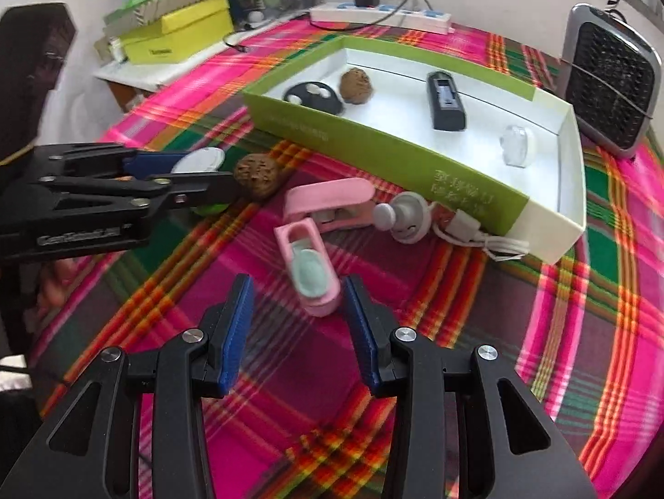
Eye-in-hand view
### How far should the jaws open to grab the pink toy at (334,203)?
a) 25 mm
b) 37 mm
a)

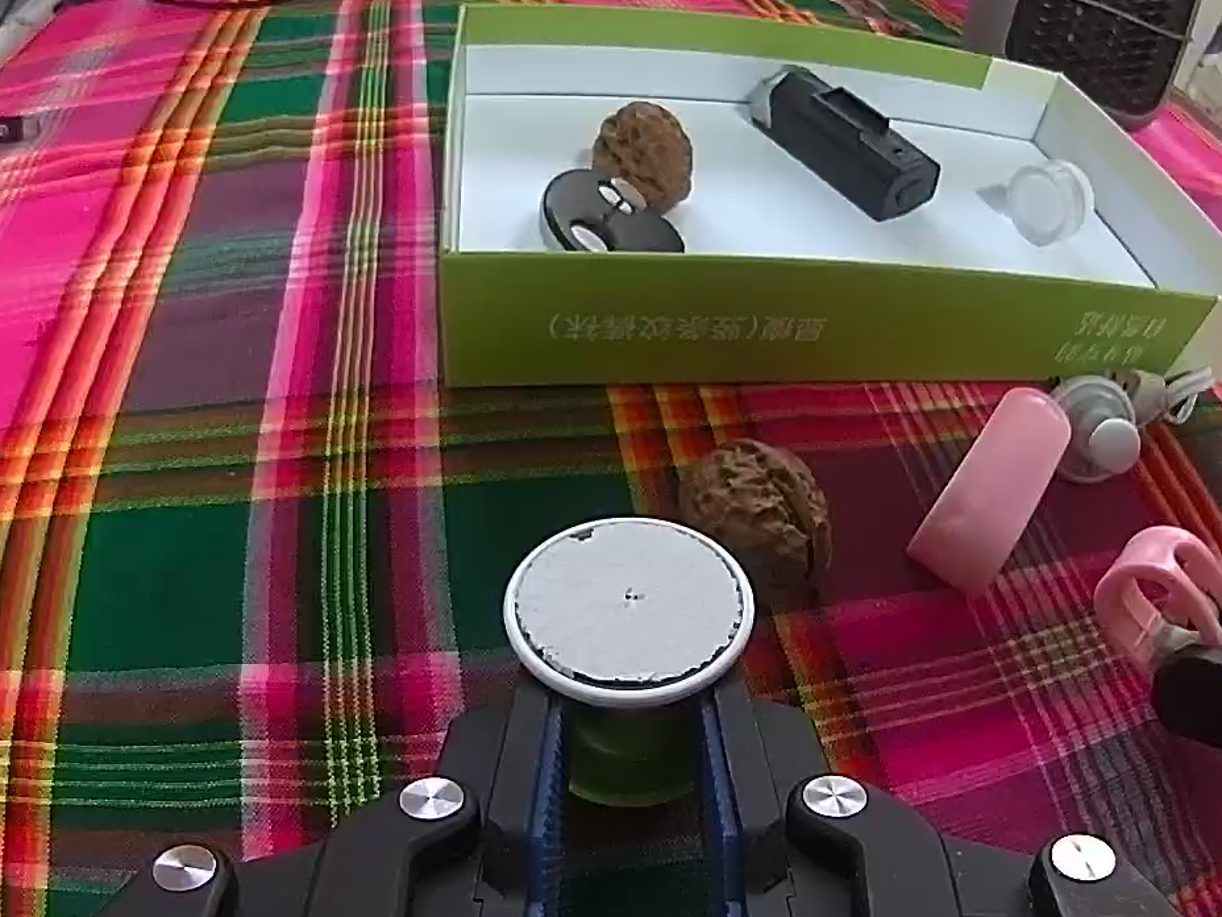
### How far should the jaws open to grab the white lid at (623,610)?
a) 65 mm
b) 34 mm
b)

